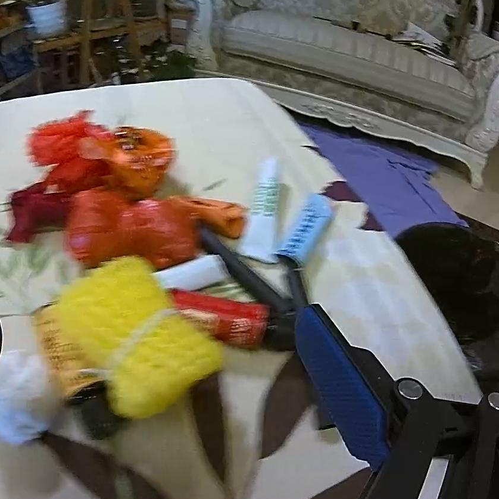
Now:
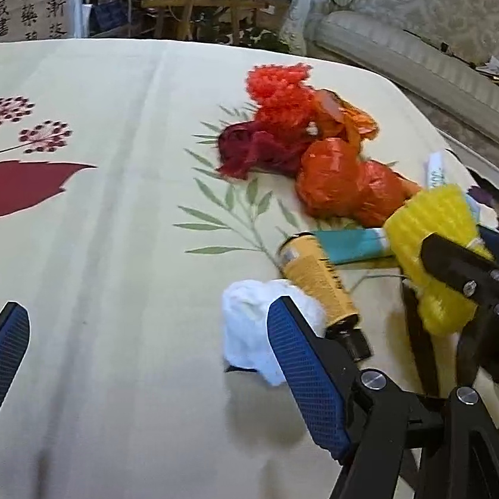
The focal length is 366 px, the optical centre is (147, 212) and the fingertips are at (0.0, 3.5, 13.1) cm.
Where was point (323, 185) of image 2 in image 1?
[75, 243]
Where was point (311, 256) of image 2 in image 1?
[44, 328]
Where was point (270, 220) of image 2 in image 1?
[41, 283]
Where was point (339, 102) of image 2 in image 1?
[130, 139]
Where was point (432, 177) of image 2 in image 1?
[257, 190]
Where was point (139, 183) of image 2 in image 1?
out of view
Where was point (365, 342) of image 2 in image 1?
[108, 408]
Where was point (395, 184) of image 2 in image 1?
[183, 217]
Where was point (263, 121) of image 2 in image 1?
[50, 179]
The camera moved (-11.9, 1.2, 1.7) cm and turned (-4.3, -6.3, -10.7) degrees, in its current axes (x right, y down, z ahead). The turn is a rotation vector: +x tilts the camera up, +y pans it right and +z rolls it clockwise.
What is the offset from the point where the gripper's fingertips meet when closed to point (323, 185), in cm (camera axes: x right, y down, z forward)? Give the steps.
In image 1: (75, 243)
Lens distortion: too large to triangulate
Estimated depth ~ 19.1 cm
Right of the camera ~ 10.0 cm
Down from the camera ~ -1.5 cm
From the fingertips = (right, down, depth) - fingertips = (10.0, -1.5, 19.1) - (0.0, 3.5, 13.1) = (10.0, -5.0, 6.0) cm
Between the fingers? no
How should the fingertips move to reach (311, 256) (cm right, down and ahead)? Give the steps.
In image 1: (44, 328)
Lens distortion: too large to triangulate
Estimated depth ~ 16.2 cm
Right of the camera ~ 7.8 cm
Down from the camera ~ 2.1 cm
From the fingertips = (right, down, depth) - fingertips = (7.8, 2.1, 16.2) - (0.0, 3.5, 13.1) = (7.8, -1.4, 3.1) cm
Between the fingers? no
